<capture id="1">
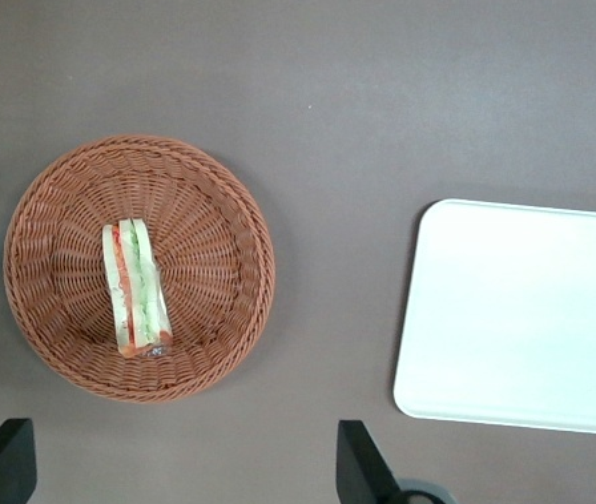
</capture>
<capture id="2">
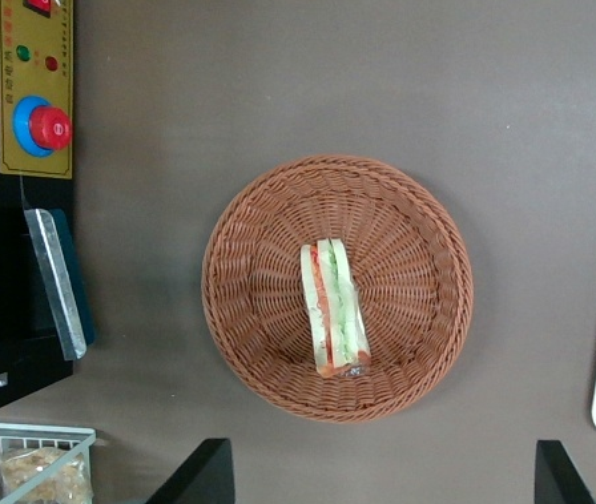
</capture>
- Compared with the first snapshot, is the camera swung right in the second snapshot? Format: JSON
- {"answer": "no"}
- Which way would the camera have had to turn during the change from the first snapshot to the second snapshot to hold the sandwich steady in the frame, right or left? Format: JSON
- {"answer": "right"}
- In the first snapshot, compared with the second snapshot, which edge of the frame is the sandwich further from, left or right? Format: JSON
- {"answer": "right"}
